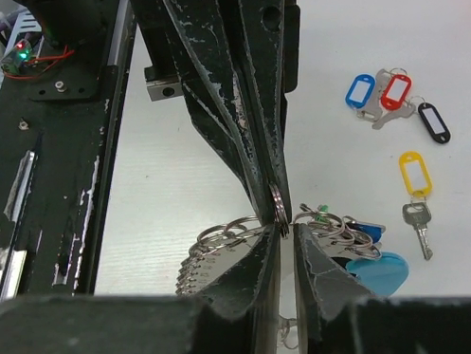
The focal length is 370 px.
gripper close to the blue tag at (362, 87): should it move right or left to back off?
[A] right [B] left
B
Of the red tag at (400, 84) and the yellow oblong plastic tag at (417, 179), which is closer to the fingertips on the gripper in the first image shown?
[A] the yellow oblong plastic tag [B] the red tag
A
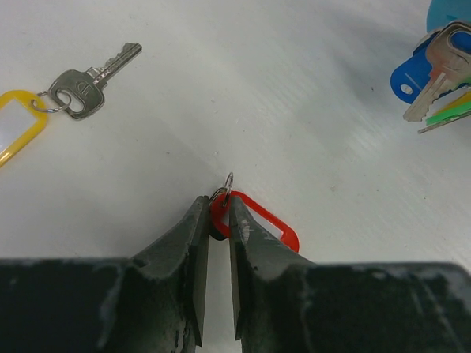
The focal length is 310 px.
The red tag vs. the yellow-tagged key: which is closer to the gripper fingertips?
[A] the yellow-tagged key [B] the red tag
B
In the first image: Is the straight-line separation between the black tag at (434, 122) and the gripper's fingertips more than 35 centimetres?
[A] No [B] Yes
A
